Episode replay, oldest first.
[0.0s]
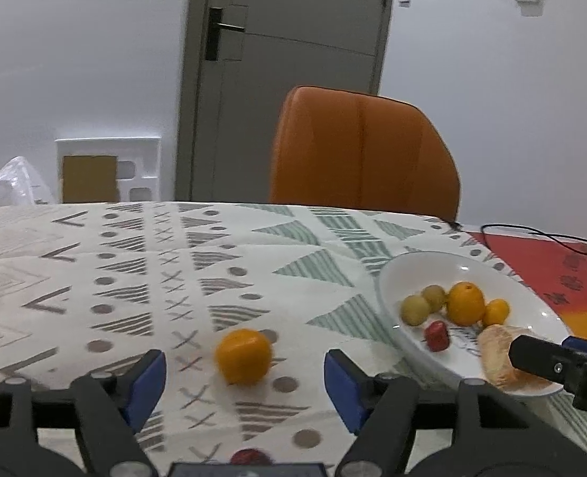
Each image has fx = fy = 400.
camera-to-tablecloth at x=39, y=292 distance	28.7 cm
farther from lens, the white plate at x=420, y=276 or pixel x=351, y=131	pixel x=351, y=131
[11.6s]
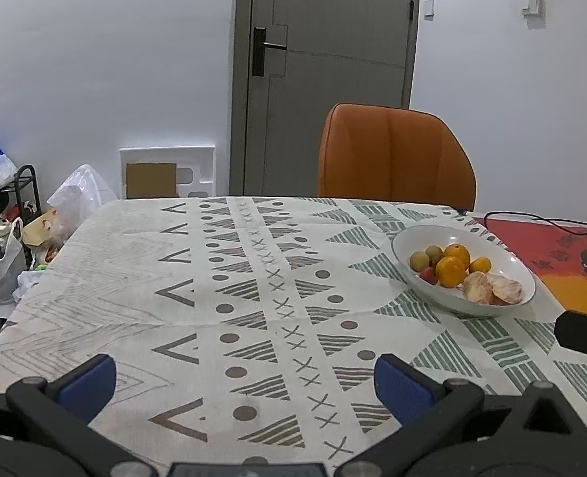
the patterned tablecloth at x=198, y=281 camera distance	43.0 cm
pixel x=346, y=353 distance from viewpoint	36.1 cm
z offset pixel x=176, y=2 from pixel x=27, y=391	140.7 cm
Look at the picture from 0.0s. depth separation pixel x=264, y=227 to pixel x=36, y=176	86.3 cm
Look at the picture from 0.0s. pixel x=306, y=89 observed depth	77.0 cm
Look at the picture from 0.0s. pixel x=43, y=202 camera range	134.2 cm
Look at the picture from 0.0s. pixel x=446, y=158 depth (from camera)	85.9 cm
